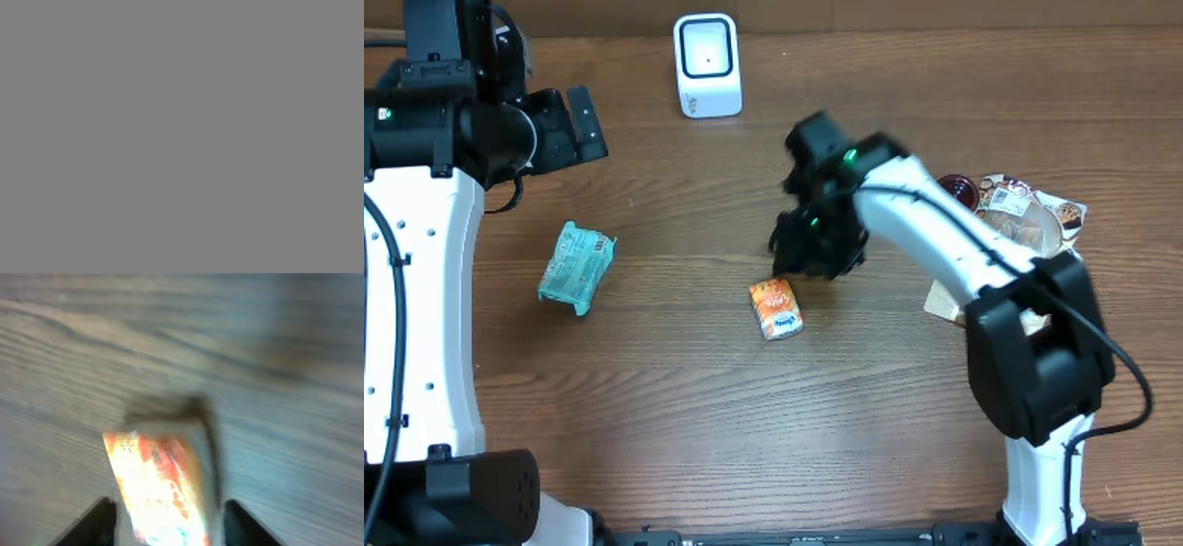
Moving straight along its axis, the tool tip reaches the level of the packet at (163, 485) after 3.1 cm.
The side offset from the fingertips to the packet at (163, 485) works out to 0.6 cm left.
